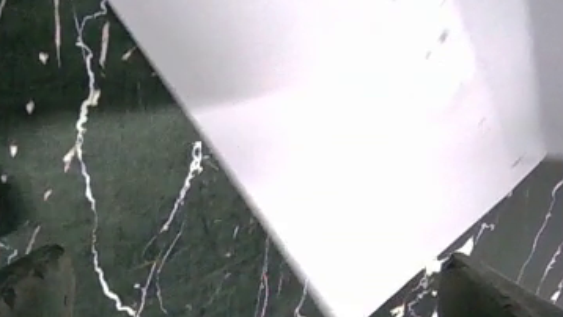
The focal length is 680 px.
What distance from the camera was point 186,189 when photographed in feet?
0.585

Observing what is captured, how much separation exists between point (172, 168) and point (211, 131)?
0.014 metres

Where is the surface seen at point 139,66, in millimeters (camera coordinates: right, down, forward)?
(-32, -20, 152)

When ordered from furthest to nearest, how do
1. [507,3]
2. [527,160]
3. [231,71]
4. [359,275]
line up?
1. [527,160]
2. [359,275]
3. [507,3]
4. [231,71]

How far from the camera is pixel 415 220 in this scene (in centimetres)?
25.0

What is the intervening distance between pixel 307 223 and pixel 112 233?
2.63 inches

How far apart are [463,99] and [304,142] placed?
65 mm

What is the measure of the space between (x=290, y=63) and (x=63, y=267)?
75mm

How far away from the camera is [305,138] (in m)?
0.193

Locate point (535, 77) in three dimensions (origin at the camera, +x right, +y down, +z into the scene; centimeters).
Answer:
(9.1, -2.9, 24.5)

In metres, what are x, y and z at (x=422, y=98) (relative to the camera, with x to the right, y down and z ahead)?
(0.044, -0.019, 0.214)

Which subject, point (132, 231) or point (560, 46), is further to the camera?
point (560, 46)

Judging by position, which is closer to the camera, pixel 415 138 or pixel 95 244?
pixel 95 244

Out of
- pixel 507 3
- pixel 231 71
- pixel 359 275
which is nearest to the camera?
pixel 231 71

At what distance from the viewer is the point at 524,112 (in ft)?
0.835

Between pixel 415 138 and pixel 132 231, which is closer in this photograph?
pixel 132 231

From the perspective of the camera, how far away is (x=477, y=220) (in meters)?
0.278

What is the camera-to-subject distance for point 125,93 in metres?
0.153

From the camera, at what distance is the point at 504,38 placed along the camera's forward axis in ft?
0.732

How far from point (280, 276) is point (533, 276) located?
0.587 feet

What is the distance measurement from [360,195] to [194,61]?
0.280ft

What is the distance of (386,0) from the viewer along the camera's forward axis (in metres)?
0.184

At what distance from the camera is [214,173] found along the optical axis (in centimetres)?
18.1
